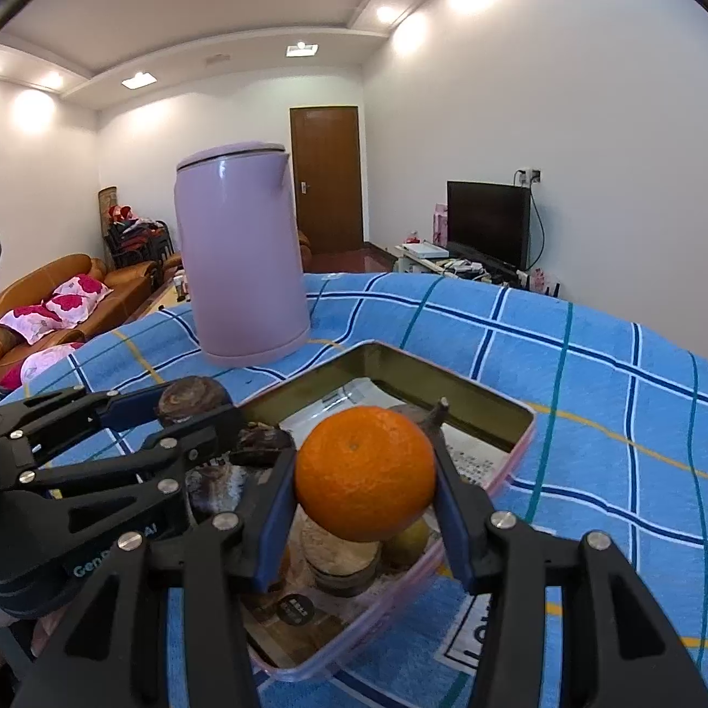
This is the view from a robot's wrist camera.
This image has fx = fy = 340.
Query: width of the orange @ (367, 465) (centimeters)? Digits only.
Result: 4.3
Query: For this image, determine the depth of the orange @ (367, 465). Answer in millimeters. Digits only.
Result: 93
